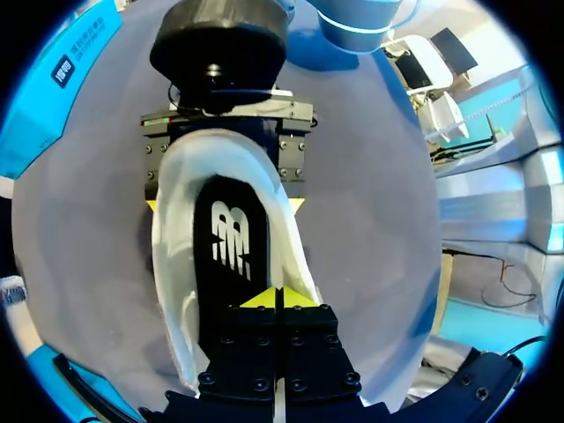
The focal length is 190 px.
Question: what depth is the spot at pixel (250, 279) at
Answer: 5.4 inches

Question: Estimate the distance from the camera to the spot at pixel (421, 144).
Answer: 9.8 inches

Question: Please determine whether the spot at pixel (261, 252) is closer to the camera than the spot at pixel (306, 173). True or false?
Answer: true

Question: From where this photo was taken, how far away is the spot at pixel (137, 172)?
Answer: 5.9 inches

Question: Find out if the spot at pixel (262, 129) is farther than 20 inches from the camera
True or false?
Answer: false

Question: From the camera, how far is the spot at pixel (366, 150)?
Answer: 8.4 inches

